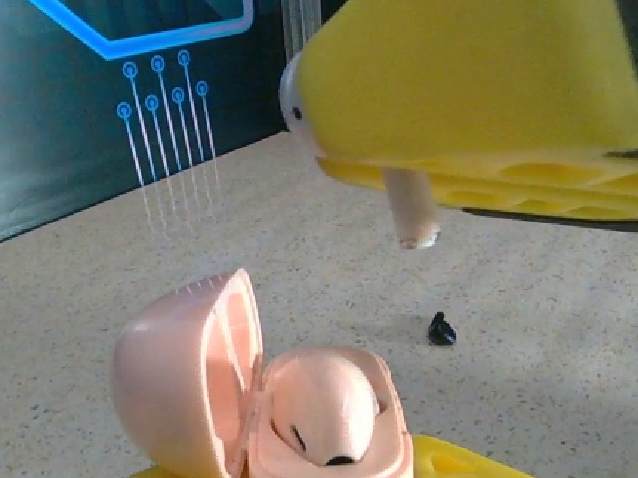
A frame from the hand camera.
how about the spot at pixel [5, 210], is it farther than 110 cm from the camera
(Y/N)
N
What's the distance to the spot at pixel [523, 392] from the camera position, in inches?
12.2 in
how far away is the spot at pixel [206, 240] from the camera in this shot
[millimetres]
518 mm
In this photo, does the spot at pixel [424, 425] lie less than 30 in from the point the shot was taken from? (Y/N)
Y
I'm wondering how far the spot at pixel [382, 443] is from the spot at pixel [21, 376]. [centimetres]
35.6 cm
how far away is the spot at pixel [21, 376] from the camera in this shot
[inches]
14.2 in
